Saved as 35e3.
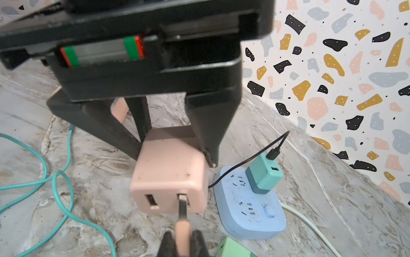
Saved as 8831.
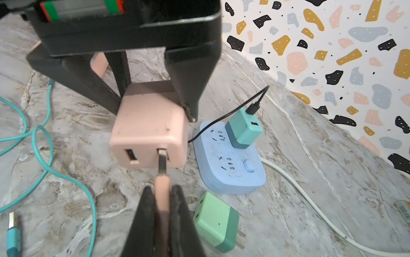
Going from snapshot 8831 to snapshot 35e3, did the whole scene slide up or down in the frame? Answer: Down.
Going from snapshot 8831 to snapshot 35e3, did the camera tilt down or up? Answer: Up.
